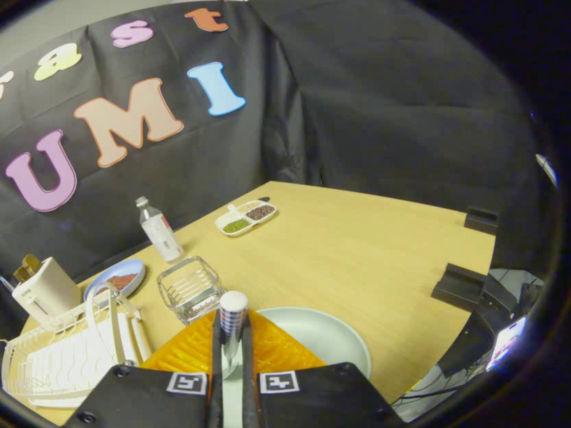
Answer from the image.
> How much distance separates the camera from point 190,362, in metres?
It's about 0.070 metres away.
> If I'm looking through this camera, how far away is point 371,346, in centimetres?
It's about 19.6 centimetres away.
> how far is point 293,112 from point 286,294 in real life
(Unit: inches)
The distance is about 38.7 inches.
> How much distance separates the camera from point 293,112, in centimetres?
That's 100.6 centimetres.
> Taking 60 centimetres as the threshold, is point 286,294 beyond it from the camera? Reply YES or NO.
NO
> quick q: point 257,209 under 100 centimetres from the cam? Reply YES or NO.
YES
